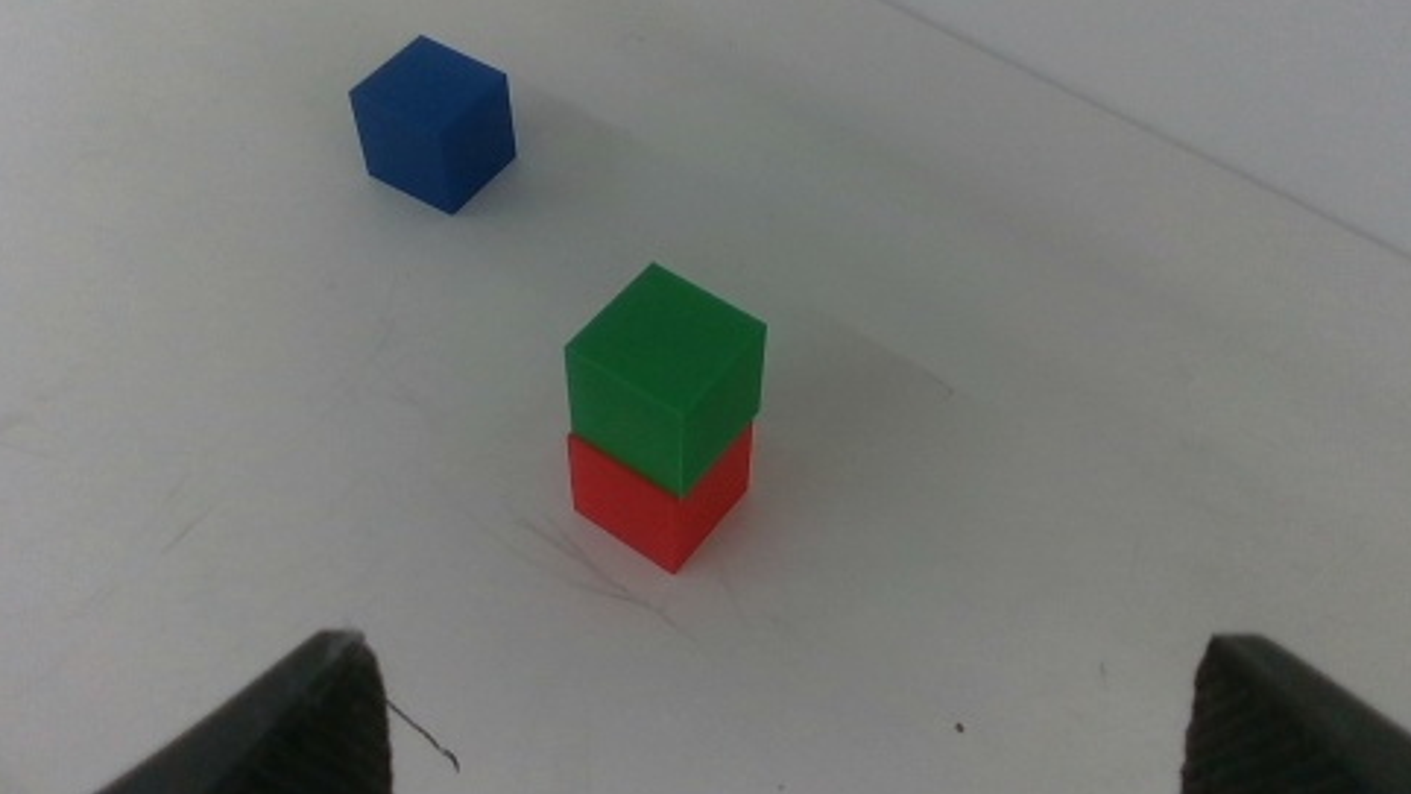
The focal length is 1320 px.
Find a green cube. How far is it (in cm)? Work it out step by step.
Position in the image: (668, 350)
Endpoints: (585, 328), (746, 425)
Span in pixels = √((746 - 585)² + (425 - 328)²) = 188 px
Physical span ≈ 6.9 cm
Depth = focal length × physical span / span in pixels = 1320 × 6.9 / 188 = 48.4 cm
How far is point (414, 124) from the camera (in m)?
0.59
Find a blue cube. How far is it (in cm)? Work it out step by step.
Position in the image: (434, 115)
Endpoints: (360, 86), (510, 160)
Span in pixels = √((510 - 360)² + (160 - 86)²) = 167 px
Physical span ≈ 7.8 cm
Depth = focal length × physical span / span in pixels = 1320 × 7.8 / 167 = 61.7 cm
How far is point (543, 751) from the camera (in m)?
0.47
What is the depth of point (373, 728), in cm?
11.0
